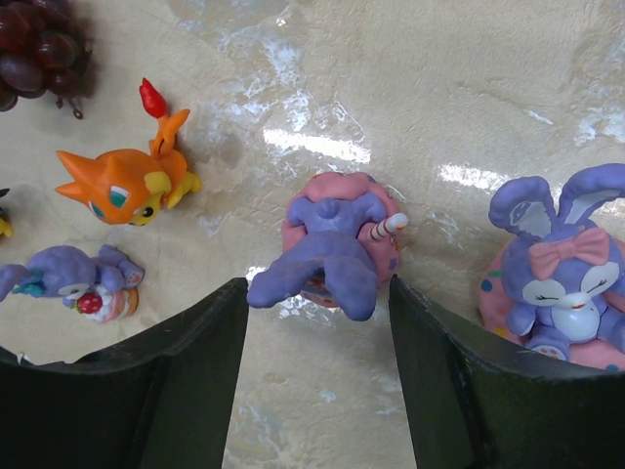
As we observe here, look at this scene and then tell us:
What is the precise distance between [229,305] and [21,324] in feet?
0.871

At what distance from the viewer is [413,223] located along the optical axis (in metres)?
0.184

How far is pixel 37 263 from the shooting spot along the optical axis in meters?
0.199

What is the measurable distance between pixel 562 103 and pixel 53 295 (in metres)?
0.267

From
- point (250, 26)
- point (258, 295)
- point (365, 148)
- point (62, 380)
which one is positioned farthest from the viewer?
point (250, 26)

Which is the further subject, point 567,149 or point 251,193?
point 251,193

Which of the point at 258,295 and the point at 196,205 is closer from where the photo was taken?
the point at 258,295

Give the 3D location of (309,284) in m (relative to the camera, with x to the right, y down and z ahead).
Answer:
(-0.004, 0.015, 0.127)

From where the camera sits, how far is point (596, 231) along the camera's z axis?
0.109m

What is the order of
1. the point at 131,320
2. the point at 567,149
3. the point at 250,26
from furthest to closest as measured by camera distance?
the point at 131,320 > the point at 250,26 > the point at 567,149

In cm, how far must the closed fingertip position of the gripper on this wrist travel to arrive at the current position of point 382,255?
3.4

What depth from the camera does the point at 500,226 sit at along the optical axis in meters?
0.106

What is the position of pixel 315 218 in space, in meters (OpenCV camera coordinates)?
(-0.002, -0.010, 0.170)

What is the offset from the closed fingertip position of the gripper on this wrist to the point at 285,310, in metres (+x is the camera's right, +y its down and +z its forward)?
(-0.017, 0.020, 0.059)

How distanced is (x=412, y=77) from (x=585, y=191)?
0.108 metres

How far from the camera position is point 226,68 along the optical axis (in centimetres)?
22.1

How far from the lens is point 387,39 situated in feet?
0.615

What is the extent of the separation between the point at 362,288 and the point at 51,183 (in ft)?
0.888

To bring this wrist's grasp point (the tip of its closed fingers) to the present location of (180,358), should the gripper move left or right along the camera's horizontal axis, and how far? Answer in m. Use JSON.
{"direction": "left", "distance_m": 0.027}

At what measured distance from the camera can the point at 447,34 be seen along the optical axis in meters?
0.177

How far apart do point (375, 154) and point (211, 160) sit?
0.098m

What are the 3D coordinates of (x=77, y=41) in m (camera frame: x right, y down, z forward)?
(-0.156, -0.128, 0.244)

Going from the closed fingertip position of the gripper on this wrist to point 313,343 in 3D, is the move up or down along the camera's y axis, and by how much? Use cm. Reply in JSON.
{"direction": "down", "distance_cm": 3.6}

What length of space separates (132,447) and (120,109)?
24.4 cm

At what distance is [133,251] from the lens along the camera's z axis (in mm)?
248

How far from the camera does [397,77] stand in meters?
0.186

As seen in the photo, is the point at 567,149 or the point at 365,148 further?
the point at 365,148
